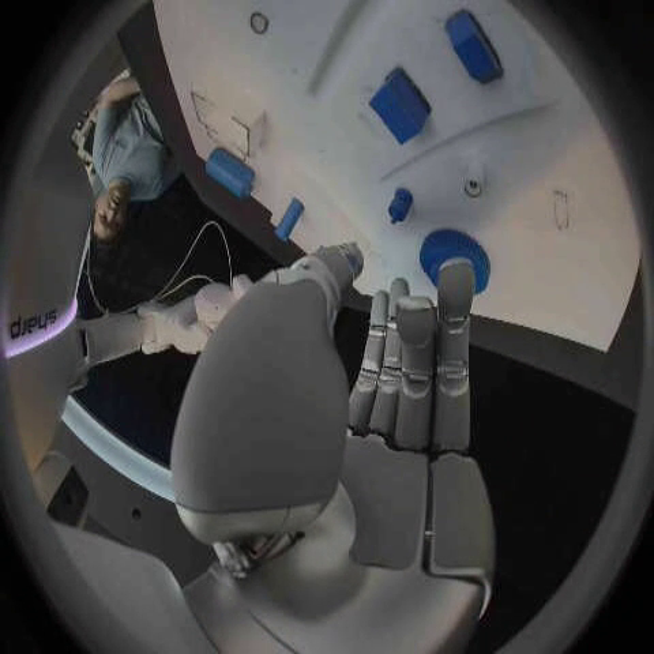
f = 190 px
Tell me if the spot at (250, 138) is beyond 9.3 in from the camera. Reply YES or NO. NO
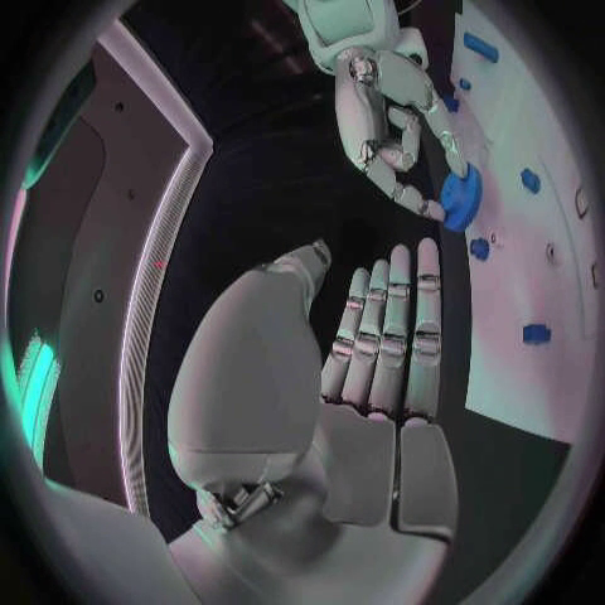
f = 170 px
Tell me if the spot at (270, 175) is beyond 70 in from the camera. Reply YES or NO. NO
